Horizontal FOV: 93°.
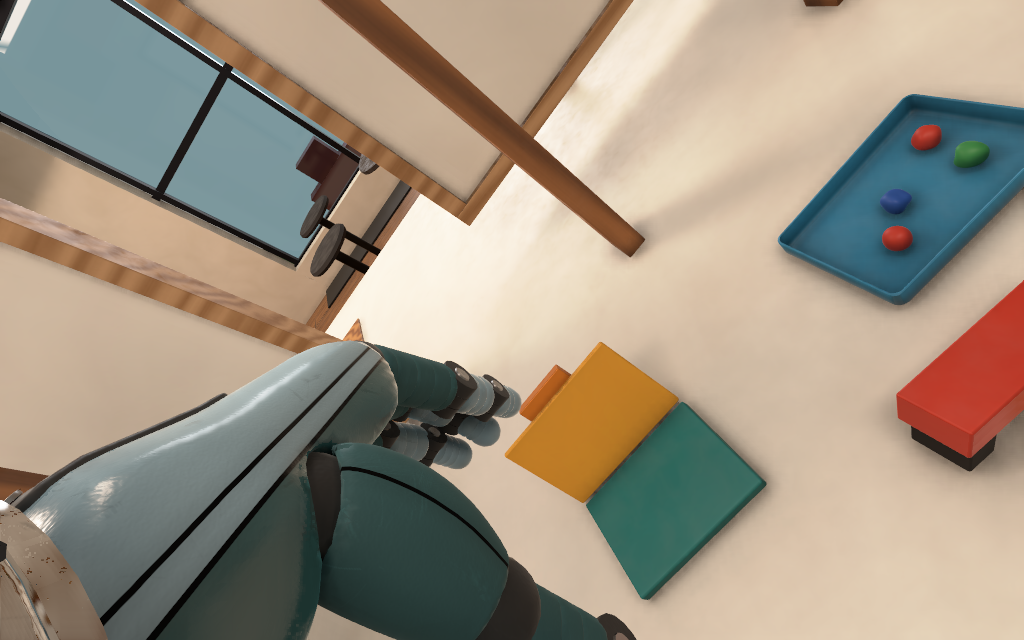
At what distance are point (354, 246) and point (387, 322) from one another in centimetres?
349.4

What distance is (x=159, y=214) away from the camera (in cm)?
398.9

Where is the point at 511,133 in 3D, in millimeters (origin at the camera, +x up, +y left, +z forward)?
(251, 1, 656)

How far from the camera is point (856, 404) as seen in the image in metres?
0.51

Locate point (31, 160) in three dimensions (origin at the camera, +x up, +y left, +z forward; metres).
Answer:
(1.158, 3.487, 3.534)

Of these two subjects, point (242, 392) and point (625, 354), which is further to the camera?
point (625, 354)

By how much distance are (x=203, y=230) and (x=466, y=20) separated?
4.19 metres

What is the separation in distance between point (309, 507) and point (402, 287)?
1.48 m

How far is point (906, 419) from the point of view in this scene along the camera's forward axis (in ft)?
1.39

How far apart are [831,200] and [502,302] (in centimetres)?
63.2

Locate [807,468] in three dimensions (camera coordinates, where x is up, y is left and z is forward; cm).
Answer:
(-15.8, -31.4, 51.7)

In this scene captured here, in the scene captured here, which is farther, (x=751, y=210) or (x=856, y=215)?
(x=751, y=210)

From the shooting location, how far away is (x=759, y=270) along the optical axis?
2.141 feet

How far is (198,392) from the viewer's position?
89.4 cm

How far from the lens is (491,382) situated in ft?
0.56

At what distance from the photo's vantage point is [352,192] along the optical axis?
444.6cm

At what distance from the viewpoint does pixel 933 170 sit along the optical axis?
1.787ft

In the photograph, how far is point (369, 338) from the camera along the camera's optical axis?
1.53 meters

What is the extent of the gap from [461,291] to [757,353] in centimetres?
76.2

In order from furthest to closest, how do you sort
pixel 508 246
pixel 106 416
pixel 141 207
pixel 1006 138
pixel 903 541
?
pixel 141 207
pixel 508 246
pixel 106 416
pixel 1006 138
pixel 903 541

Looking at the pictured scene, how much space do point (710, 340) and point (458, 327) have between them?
63.9 cm

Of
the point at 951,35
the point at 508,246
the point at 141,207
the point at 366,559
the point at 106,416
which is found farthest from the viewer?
the point at 141,207

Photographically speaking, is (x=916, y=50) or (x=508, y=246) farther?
(x=508, y=246)
